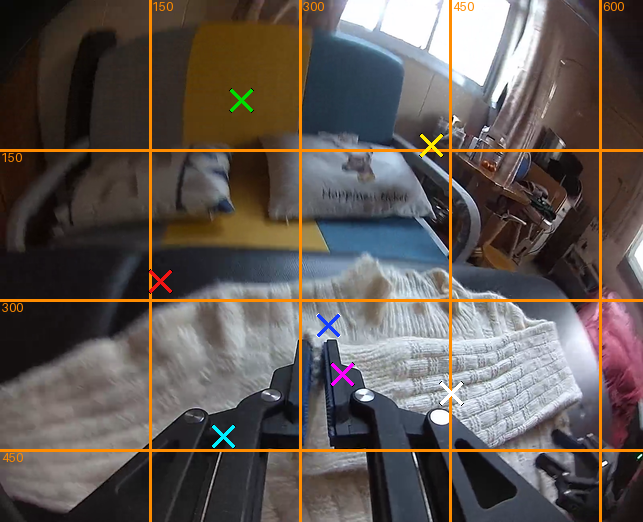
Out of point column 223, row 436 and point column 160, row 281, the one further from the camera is point column 160, row 281.
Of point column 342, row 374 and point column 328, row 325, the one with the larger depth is point column 328, row 325.
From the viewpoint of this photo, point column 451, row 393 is 0.167 metres away.
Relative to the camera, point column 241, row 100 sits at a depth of 0.588 metres.
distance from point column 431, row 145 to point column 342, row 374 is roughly 1.456 metres
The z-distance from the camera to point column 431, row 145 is 1.130 metres.
